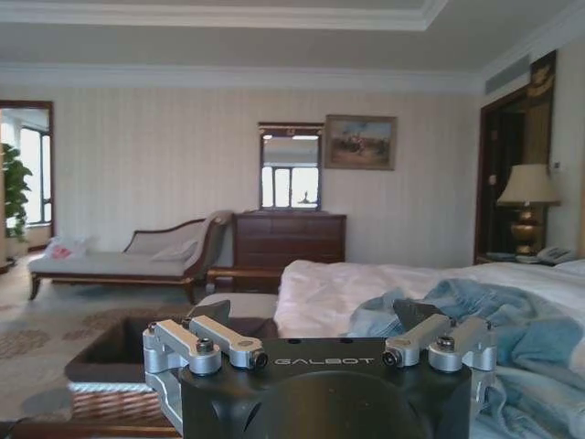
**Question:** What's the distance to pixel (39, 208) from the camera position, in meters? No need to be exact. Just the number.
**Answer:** 4.86

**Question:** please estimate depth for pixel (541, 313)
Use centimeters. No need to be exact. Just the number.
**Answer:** 78

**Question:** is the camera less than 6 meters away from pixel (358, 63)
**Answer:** yes

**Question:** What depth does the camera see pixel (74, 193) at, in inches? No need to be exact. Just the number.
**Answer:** 159

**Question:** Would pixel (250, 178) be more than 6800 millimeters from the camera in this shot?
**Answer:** no

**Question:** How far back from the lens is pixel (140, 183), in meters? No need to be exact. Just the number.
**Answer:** 4.07

